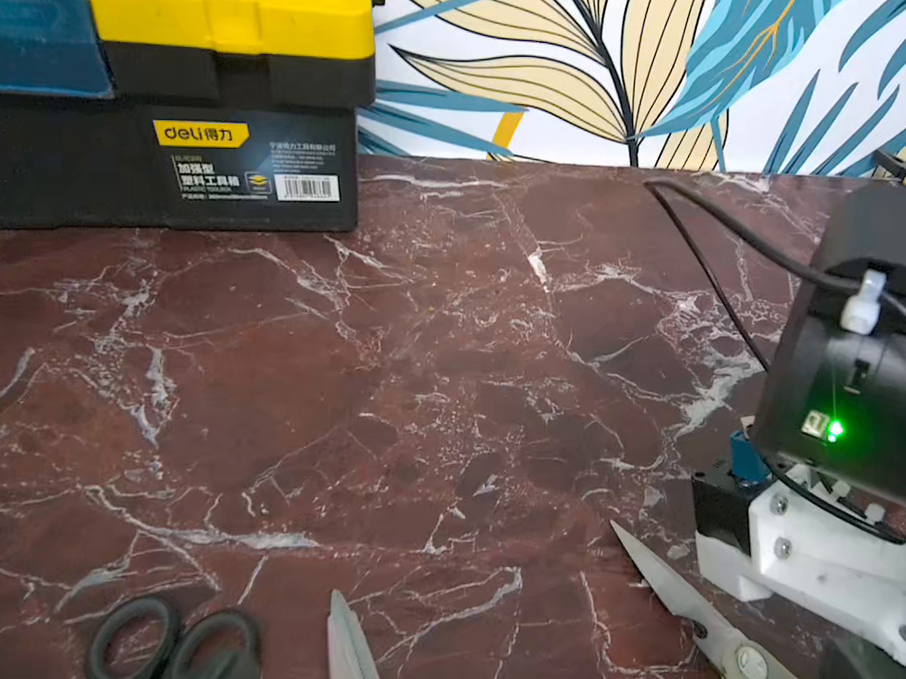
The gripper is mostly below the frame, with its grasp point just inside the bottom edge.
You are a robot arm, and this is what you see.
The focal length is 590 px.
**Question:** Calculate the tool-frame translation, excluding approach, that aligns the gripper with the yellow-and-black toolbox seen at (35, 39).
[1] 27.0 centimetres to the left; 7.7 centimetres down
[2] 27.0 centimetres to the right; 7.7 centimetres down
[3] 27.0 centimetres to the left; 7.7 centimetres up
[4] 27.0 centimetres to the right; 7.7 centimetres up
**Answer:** 3

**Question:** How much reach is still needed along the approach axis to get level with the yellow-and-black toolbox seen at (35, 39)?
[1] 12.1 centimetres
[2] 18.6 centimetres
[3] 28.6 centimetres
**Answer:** 3

